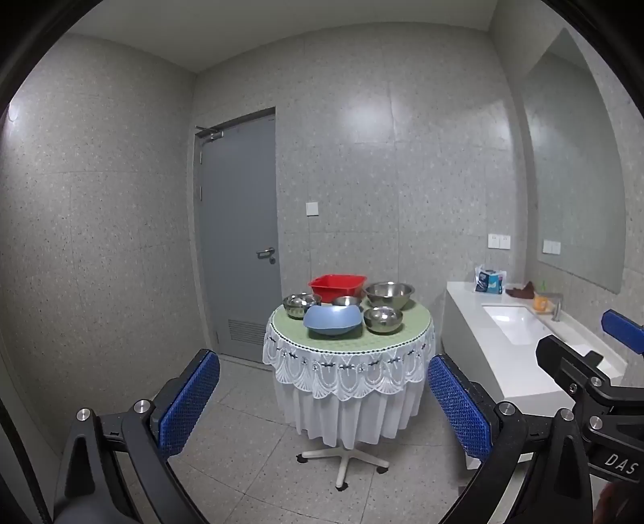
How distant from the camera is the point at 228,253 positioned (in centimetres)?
195.0

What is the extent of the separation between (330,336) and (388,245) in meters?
0.954

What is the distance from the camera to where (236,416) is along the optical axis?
1430 mm

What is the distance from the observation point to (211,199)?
1.891 m

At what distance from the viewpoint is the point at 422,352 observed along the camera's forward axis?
0.685m

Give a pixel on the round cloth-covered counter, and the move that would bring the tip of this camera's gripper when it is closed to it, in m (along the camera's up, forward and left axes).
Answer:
(350, 335), offset (-0.129, 0.602, -0.080)

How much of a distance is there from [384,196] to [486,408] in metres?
1.528

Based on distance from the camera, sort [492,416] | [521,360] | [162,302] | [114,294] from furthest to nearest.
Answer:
[162,302] → [114,294] → [521,360] → [492,416]

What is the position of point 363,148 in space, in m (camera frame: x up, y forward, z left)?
(0.826, 1.415, -0.248)

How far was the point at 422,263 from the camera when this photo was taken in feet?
4.849

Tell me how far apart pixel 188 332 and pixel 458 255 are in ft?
7.310

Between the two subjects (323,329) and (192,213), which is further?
(192,213)

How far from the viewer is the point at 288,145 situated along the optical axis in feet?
5.083

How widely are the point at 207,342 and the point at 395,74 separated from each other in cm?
274.9

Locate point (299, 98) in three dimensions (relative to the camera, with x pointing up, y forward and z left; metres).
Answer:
(1.290, 1.443, 0.173)

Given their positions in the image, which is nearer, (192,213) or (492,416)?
(492,416)

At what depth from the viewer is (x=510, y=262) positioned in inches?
50.54

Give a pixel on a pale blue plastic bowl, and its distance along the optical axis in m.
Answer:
(332, 319), 0.739 m

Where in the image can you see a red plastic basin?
(338,285)

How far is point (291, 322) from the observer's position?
2.746 ft
